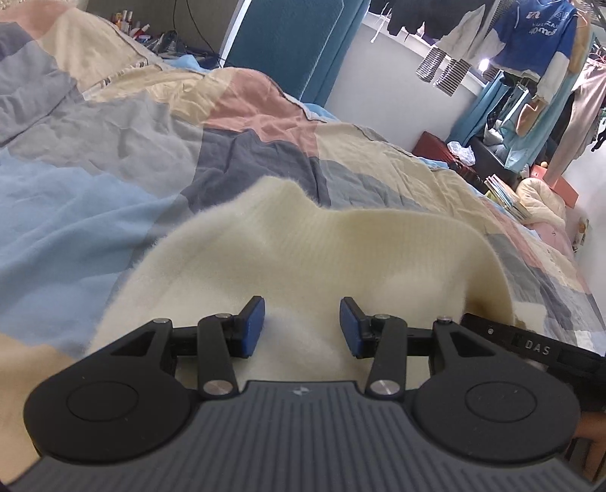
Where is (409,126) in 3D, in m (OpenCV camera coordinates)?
(0.834, -0.875, 1.993)

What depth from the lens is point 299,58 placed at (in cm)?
97.4

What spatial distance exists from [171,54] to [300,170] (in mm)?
858

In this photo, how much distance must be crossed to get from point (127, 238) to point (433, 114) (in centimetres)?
231.1

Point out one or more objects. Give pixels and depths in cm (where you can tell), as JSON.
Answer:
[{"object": "cream sweater", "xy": [303, 246]}, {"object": "patchwork quilt", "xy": [113, 151], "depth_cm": 21.2}]

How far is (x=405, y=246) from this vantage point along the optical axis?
17.3cm

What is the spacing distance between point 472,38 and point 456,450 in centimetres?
167.6

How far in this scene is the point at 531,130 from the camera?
3.378 ft

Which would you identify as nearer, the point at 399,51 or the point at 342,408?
the point at 342,408

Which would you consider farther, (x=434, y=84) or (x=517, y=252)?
(x=434, y=84)

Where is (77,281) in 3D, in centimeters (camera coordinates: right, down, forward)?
(-13.2, 2.6, 12.6)

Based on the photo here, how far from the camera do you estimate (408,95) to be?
182.3 cm

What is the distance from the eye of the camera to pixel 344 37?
1.502 metres

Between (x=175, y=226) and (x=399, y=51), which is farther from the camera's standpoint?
(x=399, y=51)

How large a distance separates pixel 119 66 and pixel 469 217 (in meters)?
0.673

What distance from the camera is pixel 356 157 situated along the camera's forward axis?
1.377 ft

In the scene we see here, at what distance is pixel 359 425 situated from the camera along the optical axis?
0.048 m

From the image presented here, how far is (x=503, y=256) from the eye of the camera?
0.407 meters
